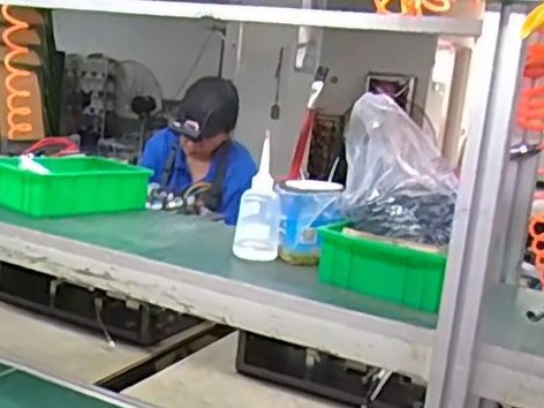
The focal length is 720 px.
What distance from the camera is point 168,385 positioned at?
1.60 meters

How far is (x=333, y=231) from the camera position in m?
0.94

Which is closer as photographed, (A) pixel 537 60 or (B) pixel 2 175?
(A) pixel 537 60

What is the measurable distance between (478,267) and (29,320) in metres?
1.37

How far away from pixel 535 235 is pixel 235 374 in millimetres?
828

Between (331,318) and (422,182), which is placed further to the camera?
(422,182)

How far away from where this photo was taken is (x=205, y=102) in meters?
2.07

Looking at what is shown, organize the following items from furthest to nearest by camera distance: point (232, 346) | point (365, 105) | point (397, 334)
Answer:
point (232, 346)
point (365, 105)
point (397, 334)

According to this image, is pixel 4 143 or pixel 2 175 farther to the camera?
pixel 4 143

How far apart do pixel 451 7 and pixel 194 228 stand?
0.60 meters

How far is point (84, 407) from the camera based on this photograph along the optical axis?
141.5cm

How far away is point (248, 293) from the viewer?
35.99 inches

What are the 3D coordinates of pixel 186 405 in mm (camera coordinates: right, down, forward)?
(-178, 417, 1485)

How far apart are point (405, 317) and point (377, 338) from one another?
0.227 ft

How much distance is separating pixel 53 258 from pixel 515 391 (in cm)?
64.5

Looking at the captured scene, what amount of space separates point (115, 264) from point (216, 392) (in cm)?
64.3

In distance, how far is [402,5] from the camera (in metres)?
1.28

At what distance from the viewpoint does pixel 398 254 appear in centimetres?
88.9

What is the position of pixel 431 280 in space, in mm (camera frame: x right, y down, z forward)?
(193, 92, 868)

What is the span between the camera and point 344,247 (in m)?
0.93

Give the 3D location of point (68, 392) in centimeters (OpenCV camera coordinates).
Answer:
(-41.8, 38.7, 146.6)

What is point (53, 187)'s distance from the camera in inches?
44.61

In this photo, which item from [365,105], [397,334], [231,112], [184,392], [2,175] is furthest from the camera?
[231,112]
